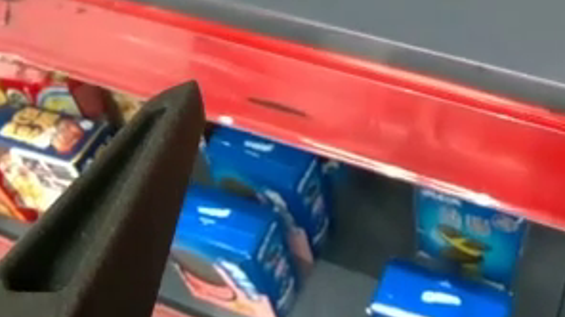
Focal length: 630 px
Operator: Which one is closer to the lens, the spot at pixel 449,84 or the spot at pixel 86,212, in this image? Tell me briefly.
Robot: The spot at pixel 86,212 is the nearer one.
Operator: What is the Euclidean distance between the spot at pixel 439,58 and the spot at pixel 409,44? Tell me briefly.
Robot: 1.3 cm or so.
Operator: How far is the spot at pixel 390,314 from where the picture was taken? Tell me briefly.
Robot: 47.0 cm, roughly.
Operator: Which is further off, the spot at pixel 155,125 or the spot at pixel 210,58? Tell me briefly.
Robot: The spot at pixel 210,58, I'd say.
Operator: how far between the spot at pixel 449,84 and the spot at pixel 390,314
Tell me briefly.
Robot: They're about 29.7 cm apart.
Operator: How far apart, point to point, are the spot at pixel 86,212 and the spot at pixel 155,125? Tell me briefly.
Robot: The distance is about 2.2 cm.
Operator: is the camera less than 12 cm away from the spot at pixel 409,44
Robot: Nope
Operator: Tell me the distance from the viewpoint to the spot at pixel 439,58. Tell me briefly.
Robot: It's about 21.5 cm away.
